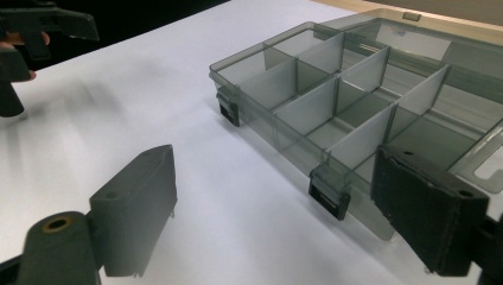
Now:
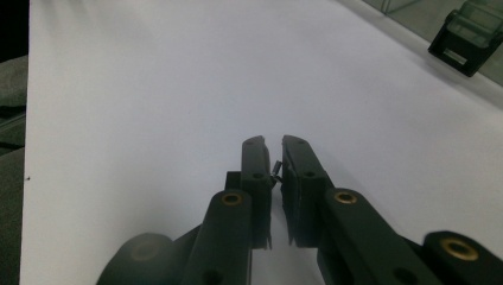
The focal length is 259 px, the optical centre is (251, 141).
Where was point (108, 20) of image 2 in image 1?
[43, 175]
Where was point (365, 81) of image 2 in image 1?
[259, 229]
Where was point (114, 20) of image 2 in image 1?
[49, 174]
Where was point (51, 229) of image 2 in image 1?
out of view
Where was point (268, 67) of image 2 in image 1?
[178, 220]
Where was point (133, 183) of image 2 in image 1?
out of view
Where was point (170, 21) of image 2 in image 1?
[99, 172]
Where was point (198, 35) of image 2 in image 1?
hidden
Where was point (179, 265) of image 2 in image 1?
on the gripper
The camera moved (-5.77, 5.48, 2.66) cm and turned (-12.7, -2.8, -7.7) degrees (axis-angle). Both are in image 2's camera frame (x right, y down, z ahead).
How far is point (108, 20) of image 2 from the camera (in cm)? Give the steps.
Same point in image 1: (43, 175)
Lens distortion: small
Without the rotation = (43, 175) rotated by (12.7, 2.8, 7.7) degrees = (63, 91)
Shift in y = 91 - 20 = 71 px
Pixels from centre = 91 - 141 = -50 px
Depth = (focal length · move down - pixels from centre · move ahead) / shift = (259 · 5.48 - (-50) · 2.66) / 71 = (1419.32 - (-133)) / 71 = 1552.32 / 71 = 21.9 cm
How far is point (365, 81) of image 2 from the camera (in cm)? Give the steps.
Same point in image 1: (259, 229)
Lens distortion: small
Without the rotation = (259, 229) rotated by (12.7, 2.8, 7.7) degrees = (263, 170)
Shift in x = 263 - 365 = -102 px
Pixels from centre = 263 - 251 = 12 px
Depth = (focal length · move right - pixels from centre · move ahead) / shift = (259 · (-5.77) - 12 · 2.66) / (-102) = (-1494.43 - 31.92) / (-102) = -1526.35 / (-102) = 15.0 cm
